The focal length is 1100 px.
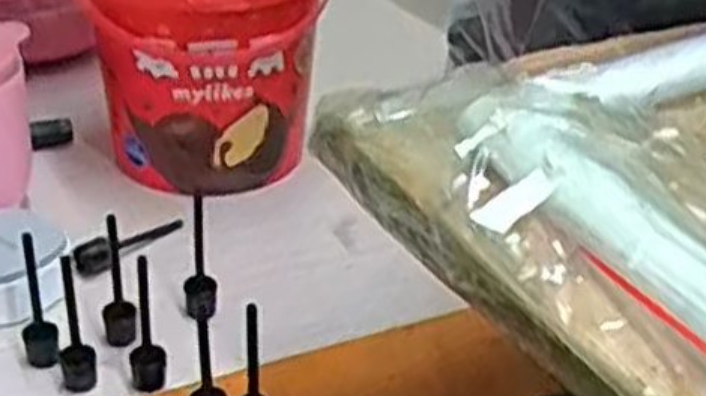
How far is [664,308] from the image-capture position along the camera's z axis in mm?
273

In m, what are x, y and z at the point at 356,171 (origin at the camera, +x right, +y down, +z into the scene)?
(0.001, -0.009, 0.363)

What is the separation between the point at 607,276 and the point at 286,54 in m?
0.298

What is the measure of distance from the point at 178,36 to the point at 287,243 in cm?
11.4

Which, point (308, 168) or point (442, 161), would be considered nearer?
point (442, 161)

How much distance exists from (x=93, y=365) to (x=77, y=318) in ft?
0.075

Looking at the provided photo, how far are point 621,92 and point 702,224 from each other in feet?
0.248

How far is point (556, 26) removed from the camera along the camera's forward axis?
49.9cm

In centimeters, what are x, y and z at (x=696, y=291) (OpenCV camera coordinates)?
(8.5, 2.3, 27.1)

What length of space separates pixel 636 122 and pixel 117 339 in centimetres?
23.9

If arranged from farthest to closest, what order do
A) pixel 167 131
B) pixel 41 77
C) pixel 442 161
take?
pixel 41 77
pixel 167 131
pixel 442 161

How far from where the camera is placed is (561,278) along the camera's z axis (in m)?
0.296

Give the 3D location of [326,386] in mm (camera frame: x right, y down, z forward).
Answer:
(-11, 77, 448)

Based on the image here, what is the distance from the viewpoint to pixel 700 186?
12.70 inches

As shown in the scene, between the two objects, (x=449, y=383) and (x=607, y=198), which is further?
(x=449, y=383)

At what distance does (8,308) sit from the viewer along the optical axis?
48.4 cm

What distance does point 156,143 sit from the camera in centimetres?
56.5

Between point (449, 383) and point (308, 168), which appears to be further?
point (308, 168)

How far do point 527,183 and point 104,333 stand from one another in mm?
233

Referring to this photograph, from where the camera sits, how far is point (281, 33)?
544 mm

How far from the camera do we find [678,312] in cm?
27.0

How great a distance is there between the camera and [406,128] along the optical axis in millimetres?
359

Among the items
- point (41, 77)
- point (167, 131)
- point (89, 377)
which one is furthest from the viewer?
point (41, 77)
